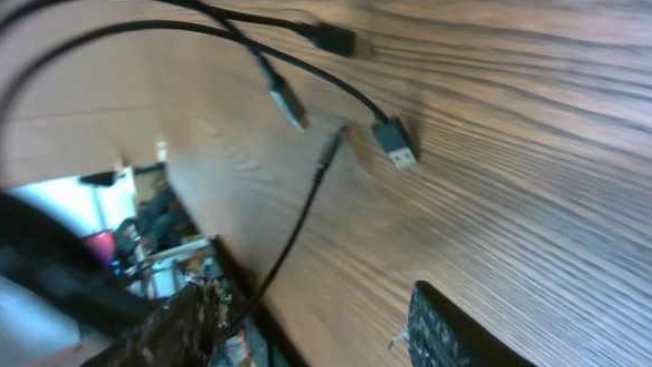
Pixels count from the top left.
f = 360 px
<question>Along the approach axis, how far is the small plug near (389, 132) ahead of the jaws?
1: 11.9 cm
2: 26.1 cm</question>
<answer>1</answer>
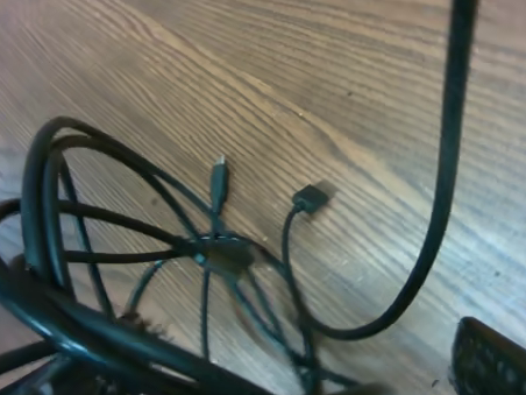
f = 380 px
<question>Along the approach axis, how far is the small black plug near (308, 198) ahead of the jaws?
1: 14.6 cm
2: 27.2 cm
3: 50.7 cm
4: 94.4 cm</question>
<answer>1</answer>
